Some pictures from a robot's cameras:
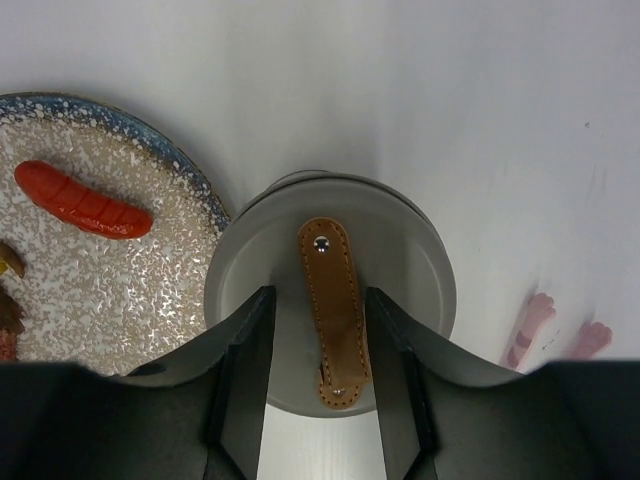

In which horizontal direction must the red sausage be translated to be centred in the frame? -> right
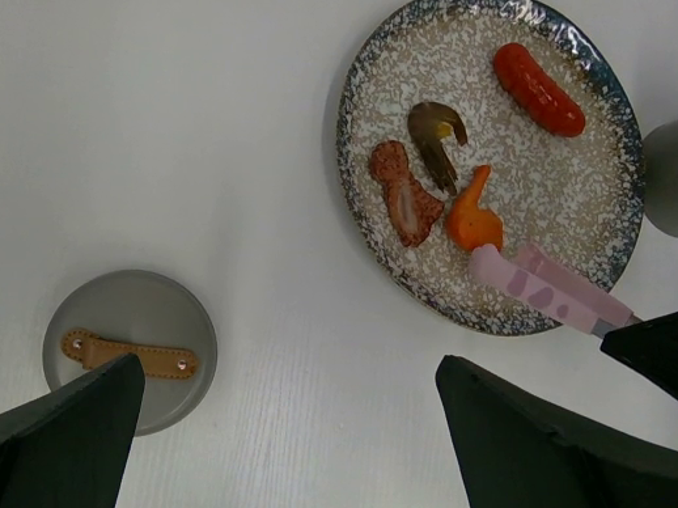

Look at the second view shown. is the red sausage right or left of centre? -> right
